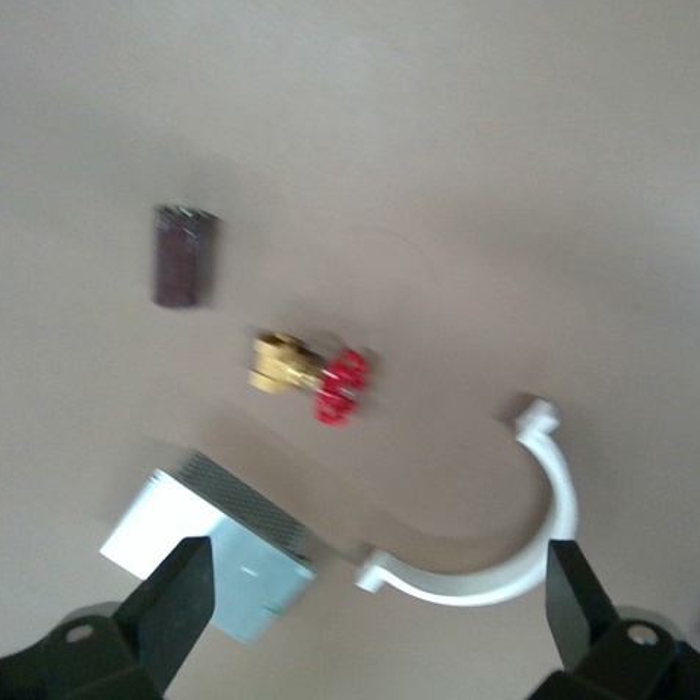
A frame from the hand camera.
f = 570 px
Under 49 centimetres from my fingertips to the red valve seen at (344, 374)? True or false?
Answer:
True.
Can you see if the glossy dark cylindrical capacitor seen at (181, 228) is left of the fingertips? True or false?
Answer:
True.
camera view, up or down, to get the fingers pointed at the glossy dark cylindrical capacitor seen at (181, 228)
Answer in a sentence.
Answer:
Shift up, then it points at the glossy dark cylindrical capacitor seen at (181, 228).
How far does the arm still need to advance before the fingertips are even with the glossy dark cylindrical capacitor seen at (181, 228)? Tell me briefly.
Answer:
19.6 centimetres along the approach axis.
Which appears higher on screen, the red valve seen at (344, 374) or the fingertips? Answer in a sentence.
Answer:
The red valve seen at (344, 374) is higher in the camera image.
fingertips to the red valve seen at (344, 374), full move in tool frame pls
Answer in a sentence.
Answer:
Using the gripper's own axes, the move from the fingertips to the red valve seen at (344, 374) is 3.4 centimetres to the left, 3.3 centimetres up and 19.2 centimetres forward.
